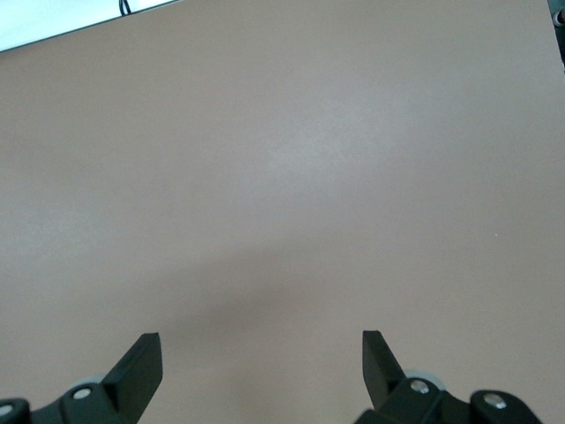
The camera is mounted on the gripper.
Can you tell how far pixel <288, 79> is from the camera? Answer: Roughly 62 centimetres.
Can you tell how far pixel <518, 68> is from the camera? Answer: Roughly 61 centimetres.
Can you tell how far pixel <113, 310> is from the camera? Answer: Roughly 64 centimetres.
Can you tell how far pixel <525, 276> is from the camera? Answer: Roughly 61 centimetres.
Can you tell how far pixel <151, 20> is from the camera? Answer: Roughly 63 centimetres.
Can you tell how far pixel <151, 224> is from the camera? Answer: Roughly 64 centimetres.
